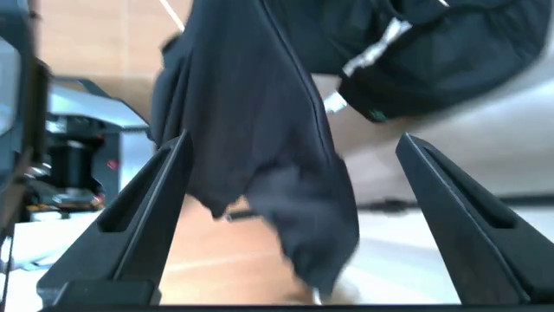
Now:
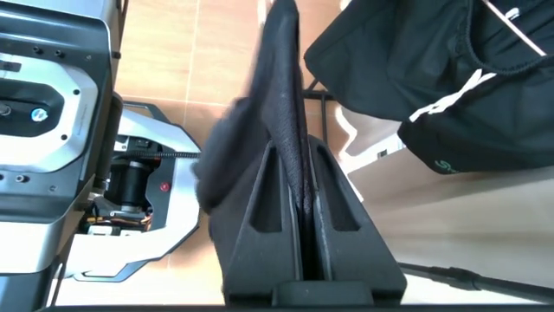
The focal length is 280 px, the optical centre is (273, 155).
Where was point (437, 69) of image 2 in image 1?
[364, 22]
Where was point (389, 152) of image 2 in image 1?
[335, 112]
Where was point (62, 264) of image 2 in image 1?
[10, 238]
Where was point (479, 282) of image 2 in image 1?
[407, 207]
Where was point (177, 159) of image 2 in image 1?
[123, 135]
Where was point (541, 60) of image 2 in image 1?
[445, 10]
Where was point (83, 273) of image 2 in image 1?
[34, 262]
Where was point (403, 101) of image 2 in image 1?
[338, 56]
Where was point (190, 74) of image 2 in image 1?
[124, 44]
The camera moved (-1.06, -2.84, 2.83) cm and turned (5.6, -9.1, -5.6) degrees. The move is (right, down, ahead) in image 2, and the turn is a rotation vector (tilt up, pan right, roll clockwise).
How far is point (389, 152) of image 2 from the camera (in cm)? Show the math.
In image 1: (335, 112)
Lens distortion: small
Corrected for the turn = (335, 112) rotated by (-5.6, 9.1, 5.6) degrees = (386, 147)
Disparity in y = 147 − 152 = -5 px, too small to triangulate
Depth ≈ 100.8 cm
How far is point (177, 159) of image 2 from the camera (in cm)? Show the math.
In image 1: (123, 135)
Lens distortion: small
Corrected for the turn = (123, 135) rotated by (-5.6, 9.1, 5.6) degrees = (178, 151)
Disparity in y = 151 − 159 = -8 px, too small to triangulate
Depth ≈ 96.4 cm
